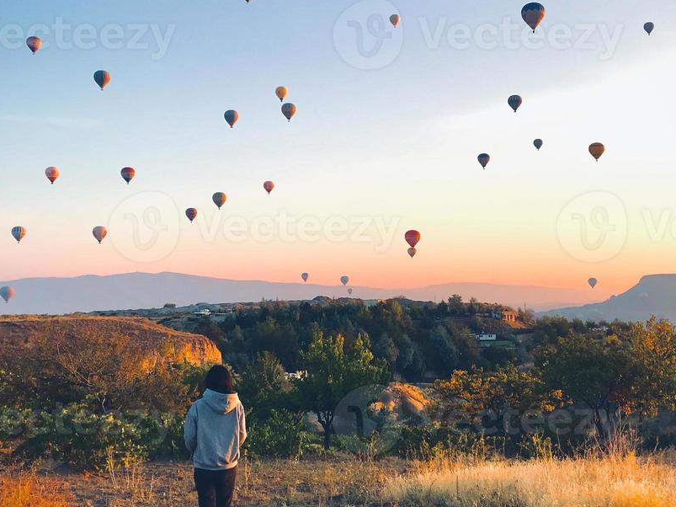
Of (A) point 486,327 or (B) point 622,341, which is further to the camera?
(A) point 486,327

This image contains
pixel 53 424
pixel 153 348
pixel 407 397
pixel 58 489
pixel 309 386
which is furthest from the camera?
pixel 153 348

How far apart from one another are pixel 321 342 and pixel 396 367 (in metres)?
27.9

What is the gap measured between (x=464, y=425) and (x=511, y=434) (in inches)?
55.0

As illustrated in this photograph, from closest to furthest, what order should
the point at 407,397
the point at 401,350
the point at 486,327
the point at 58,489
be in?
the point at 58,489, the point at 407,397, the point at 401,350, the point at 486,327

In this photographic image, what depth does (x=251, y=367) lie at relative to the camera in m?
22.5

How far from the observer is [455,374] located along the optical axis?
19.7 meters

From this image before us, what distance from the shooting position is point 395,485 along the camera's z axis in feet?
34.7

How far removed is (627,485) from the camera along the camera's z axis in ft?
31.8

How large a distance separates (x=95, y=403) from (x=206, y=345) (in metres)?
26.4

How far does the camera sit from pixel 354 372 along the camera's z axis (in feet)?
64.8

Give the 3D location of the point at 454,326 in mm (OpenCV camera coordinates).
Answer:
(9965, 6290, 55213)

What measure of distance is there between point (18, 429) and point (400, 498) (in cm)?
868

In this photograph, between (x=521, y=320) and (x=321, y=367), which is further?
(x=521, y=320)

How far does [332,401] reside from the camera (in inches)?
762

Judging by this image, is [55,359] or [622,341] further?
[622,341]

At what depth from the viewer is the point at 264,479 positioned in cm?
1228

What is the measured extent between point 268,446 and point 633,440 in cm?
933

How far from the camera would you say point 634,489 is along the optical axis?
9.49m

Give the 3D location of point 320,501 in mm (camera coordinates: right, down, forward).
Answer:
(-268, 3891, 10172)

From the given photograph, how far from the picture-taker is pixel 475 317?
217 ft

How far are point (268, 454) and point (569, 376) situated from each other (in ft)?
32.0

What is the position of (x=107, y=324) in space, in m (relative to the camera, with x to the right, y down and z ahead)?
(-16.01, 5.01, 45.72)
